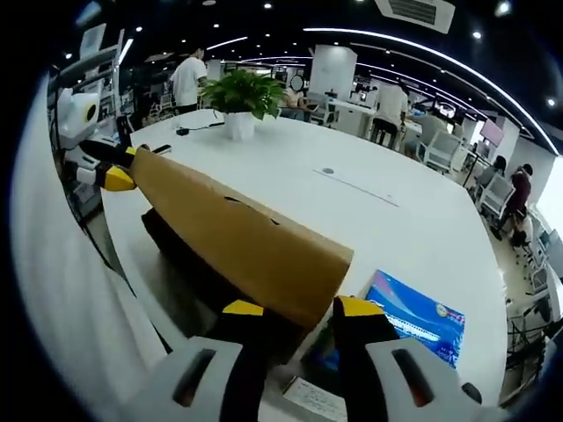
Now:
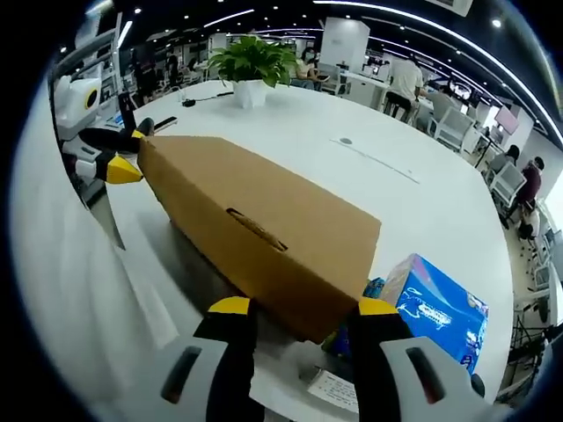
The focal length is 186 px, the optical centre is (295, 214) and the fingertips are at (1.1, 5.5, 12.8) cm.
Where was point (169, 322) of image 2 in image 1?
[158, 345]
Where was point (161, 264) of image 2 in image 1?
[151, 293]
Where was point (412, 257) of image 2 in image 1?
[375, 273]
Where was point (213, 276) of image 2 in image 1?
[198, 303]
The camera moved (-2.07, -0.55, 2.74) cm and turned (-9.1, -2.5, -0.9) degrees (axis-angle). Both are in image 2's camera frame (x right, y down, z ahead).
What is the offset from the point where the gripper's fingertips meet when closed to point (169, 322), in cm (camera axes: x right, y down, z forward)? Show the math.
In image 1: (158, 345)
Lens distortion: too large to triangulate
Depth ≈ 17.6 cm
Right of the camera ≈ -17.2 cm
Down from the camera ≈ 14.7 cm
Offset = (right, down, depth) - fingertips = (-17.2, 14.7, 17.6) - (1.1, 5.5, 12.8) = (-18.3, 9.2, 4.8) cm
Would the fingertips close on that exact spot? no
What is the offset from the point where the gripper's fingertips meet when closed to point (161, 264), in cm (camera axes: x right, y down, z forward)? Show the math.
In image 1: (151, 293)
Lens distortion: too large to triangulate
Depth ≈ 22.9 cm
Right of the camera ≈ -21.2 cm
Down from the camera ≈ 7.9 cm
Offset = (right, down, depth) - fingertips = (-21.2, 7.9, 22.9) - (1.1, 5.5, 12.8) = (-22.3, 2.4, 10.1) cm
Would the fingertips close on that exact spot? no
